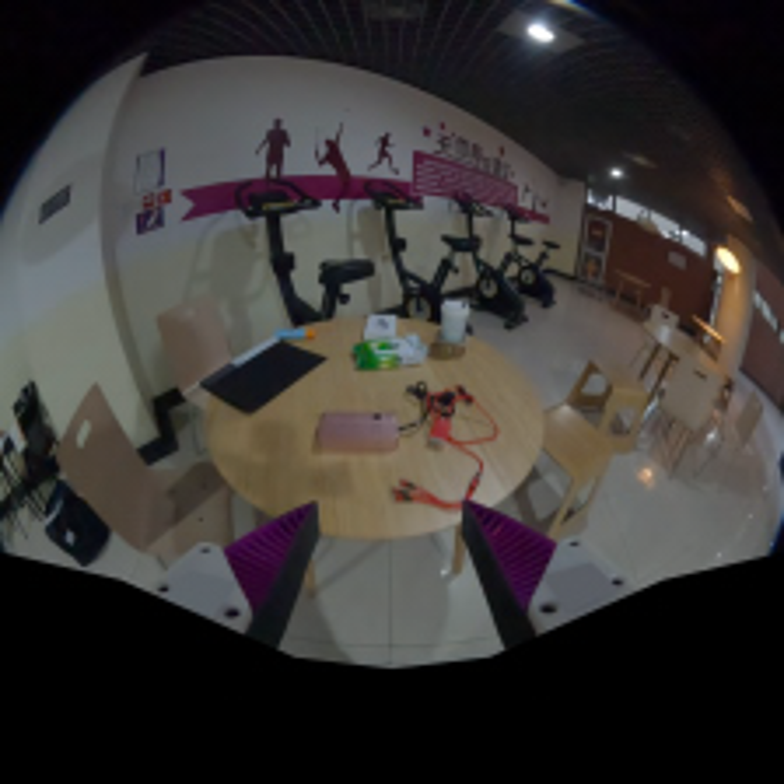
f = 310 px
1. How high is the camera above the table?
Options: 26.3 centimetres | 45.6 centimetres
45.6 centimetres
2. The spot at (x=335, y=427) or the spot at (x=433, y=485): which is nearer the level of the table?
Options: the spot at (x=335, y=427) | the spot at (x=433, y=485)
the spot at (x=433, y=485)
